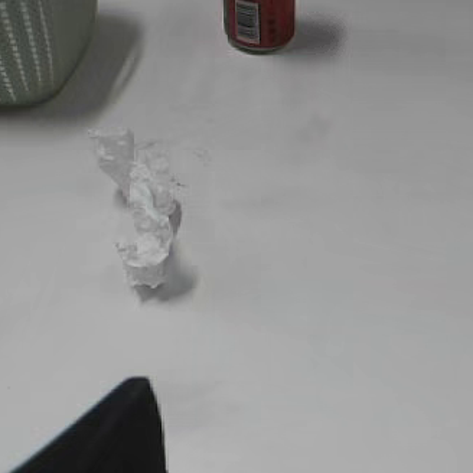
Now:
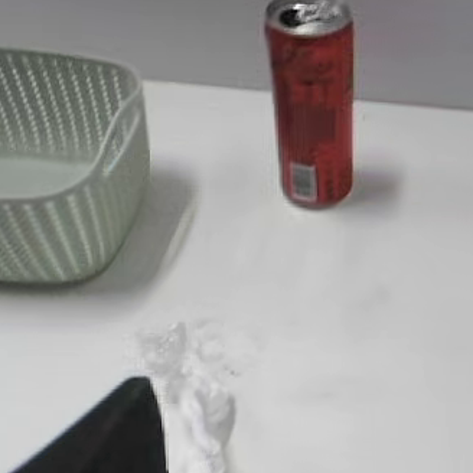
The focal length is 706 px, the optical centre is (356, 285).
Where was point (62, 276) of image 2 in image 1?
[13, 95]
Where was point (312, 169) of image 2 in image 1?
[255, 6]
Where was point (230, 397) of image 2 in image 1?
[176, 200]
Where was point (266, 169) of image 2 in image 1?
[211, 18]
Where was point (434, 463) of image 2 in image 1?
[366, 255]
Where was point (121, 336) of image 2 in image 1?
[72, 151]
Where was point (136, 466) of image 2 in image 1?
on the gripper
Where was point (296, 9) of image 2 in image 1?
out of view
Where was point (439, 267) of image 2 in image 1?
[375, 104]
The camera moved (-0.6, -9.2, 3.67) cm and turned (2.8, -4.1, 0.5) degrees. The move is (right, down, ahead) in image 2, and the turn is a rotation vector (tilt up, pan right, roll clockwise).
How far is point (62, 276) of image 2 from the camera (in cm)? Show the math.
Match in image 1: (13, 95)
Lens distortion: small
Corrected for the turn = (13, 95) rotated by (-2.8, 4.1, -0.5) degrees = (76, 139)
Disparity in y = 139 - 276 = -137 px
Pixels from centre = 139 - 285 = -146 px
Depth = (focal length * move down - pixels from centre * move ahead) / disparity = (706 * (-9.2) - (-146) * 3.67) / (-137) = (-6495.2 - (-535.82)) / (-137) = -5959.38 / (-137) = 43.5 cm
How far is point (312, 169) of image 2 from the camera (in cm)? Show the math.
Match in image 1: (255, 6)
Lens distortion: small
Corrected for the turn = (255, 6) rotated by (-2.8, 4.1, -0.5) degrees = (305, 48)
Disparity in y = 48 - 169 = -121 px
Pixels from centre = 48 - 285 = -237 px
Depth = (focal length * move down - pixels from centre * move ahead) / disparity = (706 * (-9.2) - (-237) * 3.67) / (-121) = (-6495.2 - (-869.79)) / (-121) = -5625.41 / (-121) = 46.5 cm
